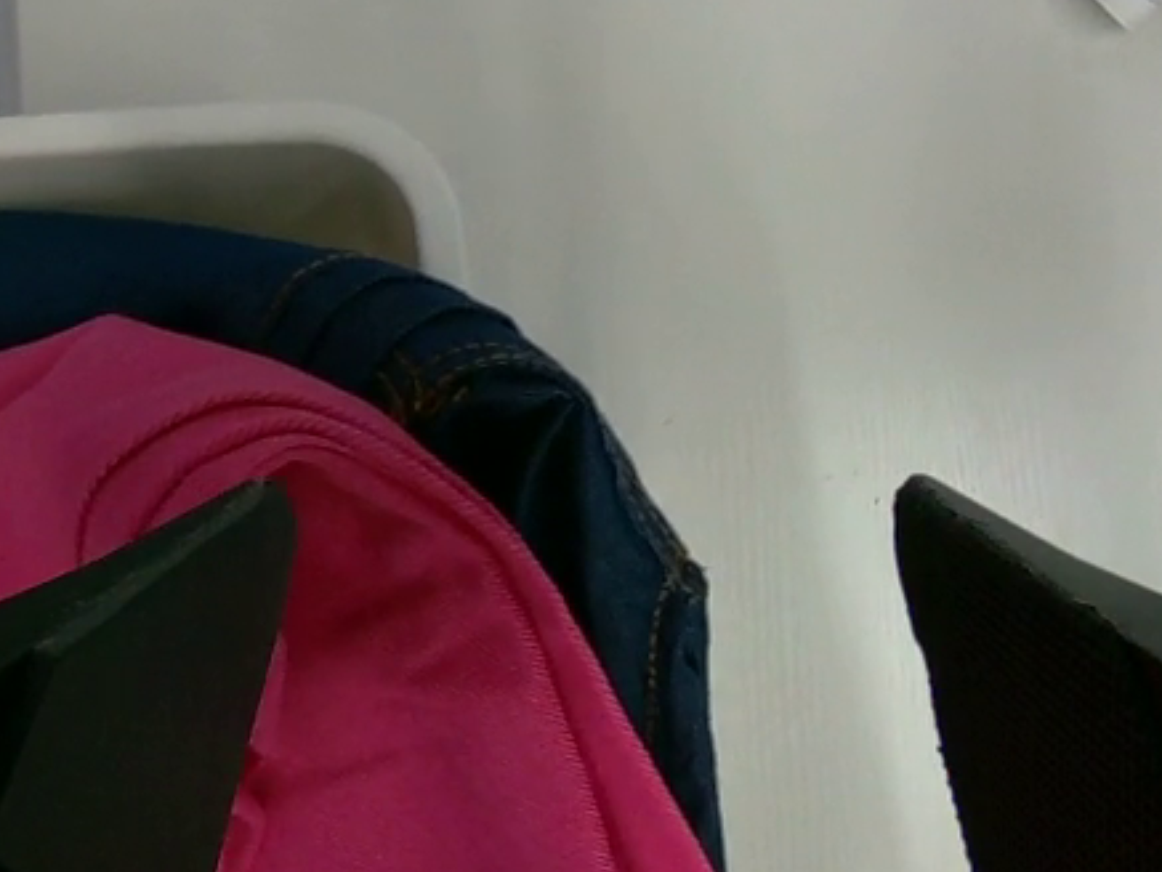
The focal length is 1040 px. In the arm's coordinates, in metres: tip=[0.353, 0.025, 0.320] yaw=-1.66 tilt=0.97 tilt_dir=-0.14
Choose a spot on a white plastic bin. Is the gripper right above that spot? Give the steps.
White plastic bin: at (110, 144)
Going straight down, the gripper lands at: (564, 491)
Error right in the picture: about -0.123 m
Error up in the picture: about 0.094 m
Picture right, in the arm's axes = (cos(yaw), sin(yaw)) = (cos(-1.66), sin(-1.66)) = (-0.089, -0.996)
Picture up, in the arm's axes = (-sin(yaw), cos(yaw)) = (0.996, -0.089)
Move = error right * picture right + error up * picture up = -0.123 * (-0.089, -0.996) + 0.094 * (0.996, -0.089) = (0.105, 0.114) m
Goal = tip + move = (0.353, 0.025) + (0.105, 0.114) = (0.458, 0.139) m
Distance to move = sqrt(0.105^2 + 0.114^2) = 0.155 m
Lined up (within 0.02 m)? 0.155 >= 0.02, so no
